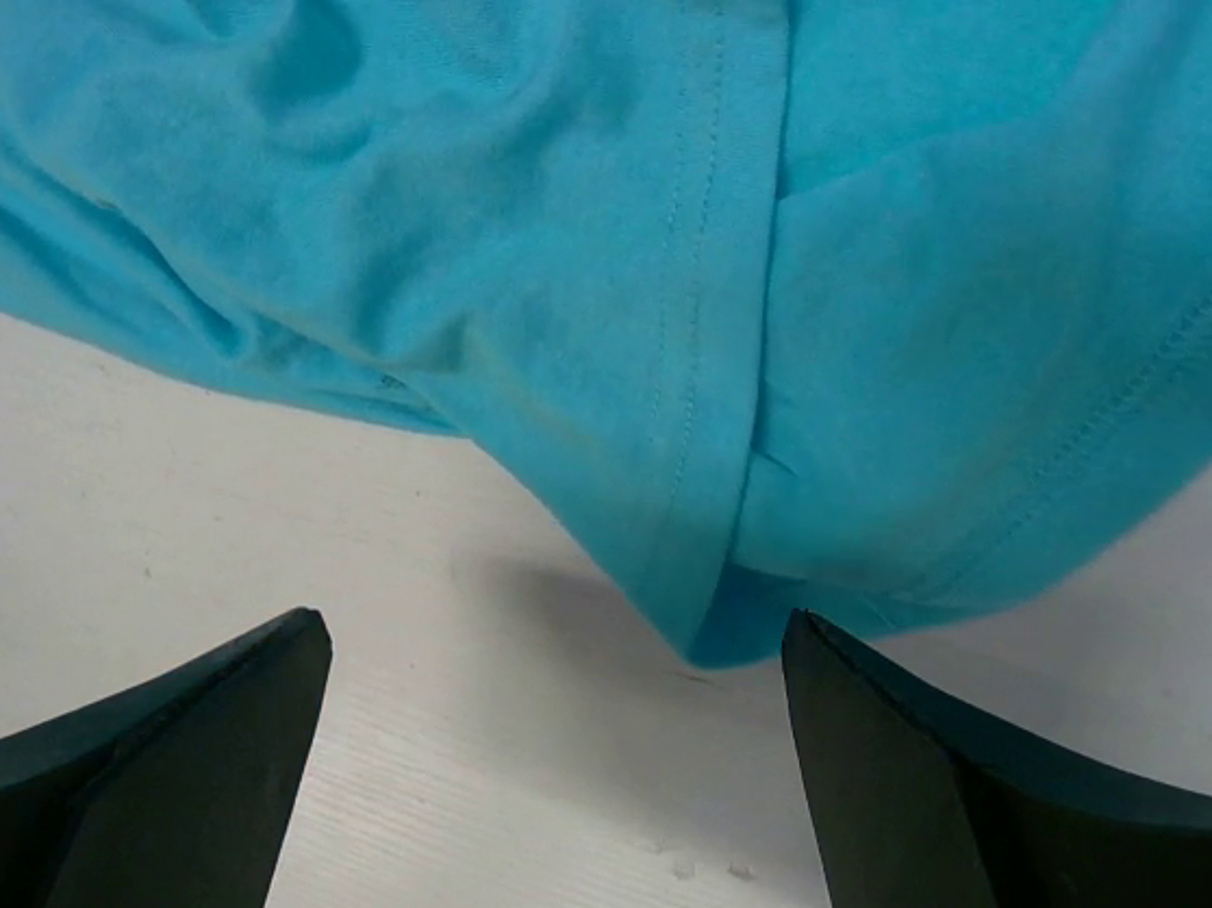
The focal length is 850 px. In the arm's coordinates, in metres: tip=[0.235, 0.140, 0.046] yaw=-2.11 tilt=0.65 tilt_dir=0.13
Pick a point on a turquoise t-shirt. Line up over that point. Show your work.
Turquoise t-shirt: at (548, 261)
Where the gripper would land: (622, 565)
Offset right in the image ≈ -0.016 m
Offset up in the image ≈ 0.058 m
Image right, in the arm's axes = (cos(yaw), sin(yaw)) = (cos(-2.11), sin(-2.11)) = (-0.513, -0.858)
Image up, in the arm's axes = (-sin(yaw), cos(yaw)) = (0.858, -0.513)
Move = offset right × image right + offset up × image up = -0.016 × (-0.513, -0.858) + 0.058 × (0.858, -0.513) = (0.058, -0.016) m
Goal = tip + move = (0.235, 0.140) + (0.058, -0.016) = (0.293, 0.124) m
Distance to move = √(0.058² + (-0.016)²) = 0.060 m
Lined up to begin with (within 0.02 m)? 0.060 ≥ 0.02, so no
